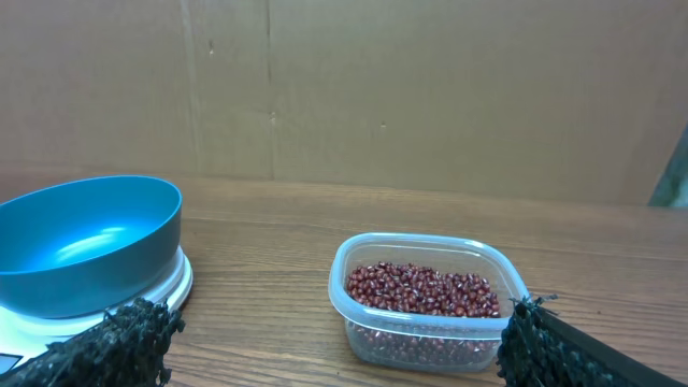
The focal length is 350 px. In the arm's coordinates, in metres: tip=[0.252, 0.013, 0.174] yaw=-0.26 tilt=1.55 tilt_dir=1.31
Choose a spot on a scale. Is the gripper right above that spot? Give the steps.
Scale: at (29, 332)
Where the gripper would land: below the picture
Offset right in the picture ≈ -0.243 m
Offset up in the picture ≈ 0.128 m
Picture right, in the arm's axes = (cos(yaw), sin(yaw)) = (cos(-0.26), sin(-0.26)) = (0.966, -0.257)
Picture up, in the arm's axes = (-sin(yaw), cos(yaw)) = (0.257, 0.966)
Move = offset right × picture right + offset up × picture up = -0.243 × (0.966, -0.257) + 0.128 × (0.257, 0.966) = (-0.202, 0.186) m
New position = tip + move = (0.252, 0.013) + (-0.202, 0.186) = (0.050, 0.199) m
Length of the move = √((-0.202)² + 0.186²) = 0.275 m
Lined up (within 0.02 m)? 0.275 ≥ 0.02, so no
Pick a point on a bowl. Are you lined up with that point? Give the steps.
Bowl: at (89, 230)
Where the gripper would land: below the picture
Offset right in the picture ≈ -0.269 m
Offset up in the picture ≈ 0.247 m
Picture right, in the arm's axes = (cos(yaw), sin(yaw)) = (cos(-0.26), sin(-0.26)) = (0.966, -0.257)
Picture up, in the arm's axes = (-sin(yaw), cos(yaw)) = (0.257, 0.966)
Move = offset right × picture right + offset up × picture up = -0.269 × (0.966, -0.257) + 0.247 × (0.257, 0.966) = (-0.196, 0.308) m
New position = tip + move = (0.252, 0.013) + (-0.196, 0.308) = (0.056, 0.321) m
Length of the move = √((-0.196)² + 0.308²) = 0.365 m
Lined up (within 0.02 m)? 0.365 ≥ 0.02, so no
